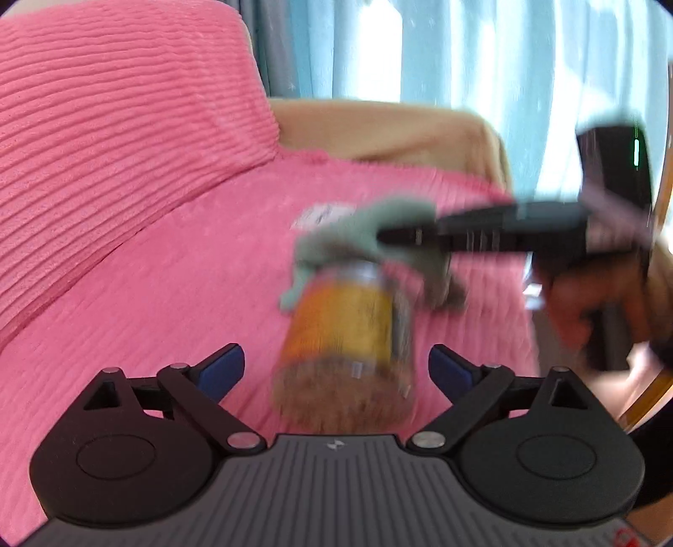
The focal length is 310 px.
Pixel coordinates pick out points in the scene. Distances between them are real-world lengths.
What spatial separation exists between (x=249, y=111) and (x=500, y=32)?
2.133ft

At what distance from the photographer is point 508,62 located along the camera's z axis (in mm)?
575

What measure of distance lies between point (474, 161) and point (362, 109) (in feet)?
0.946

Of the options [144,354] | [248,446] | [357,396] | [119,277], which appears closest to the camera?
[248,446]

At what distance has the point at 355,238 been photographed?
0.235 meters

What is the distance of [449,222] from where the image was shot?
19.6 centimetres

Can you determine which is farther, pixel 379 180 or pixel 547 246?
pixel 379 180

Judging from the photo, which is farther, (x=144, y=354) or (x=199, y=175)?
(x=199, y=175)

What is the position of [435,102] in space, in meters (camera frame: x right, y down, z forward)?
(0.239, -0.449, 0.696)

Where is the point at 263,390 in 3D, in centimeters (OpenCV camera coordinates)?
(-6.2, 9.0, 24.2)

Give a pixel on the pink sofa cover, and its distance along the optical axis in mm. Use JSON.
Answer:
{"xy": [168, 274], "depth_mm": 362}

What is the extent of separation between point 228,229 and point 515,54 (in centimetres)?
77.4

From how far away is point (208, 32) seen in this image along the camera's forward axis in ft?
1.601

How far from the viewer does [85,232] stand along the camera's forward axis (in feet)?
1.112

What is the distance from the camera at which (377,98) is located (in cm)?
72.9

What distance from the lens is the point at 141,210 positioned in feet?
1.406

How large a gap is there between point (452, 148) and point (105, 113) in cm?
68.8

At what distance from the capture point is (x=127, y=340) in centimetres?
27.1
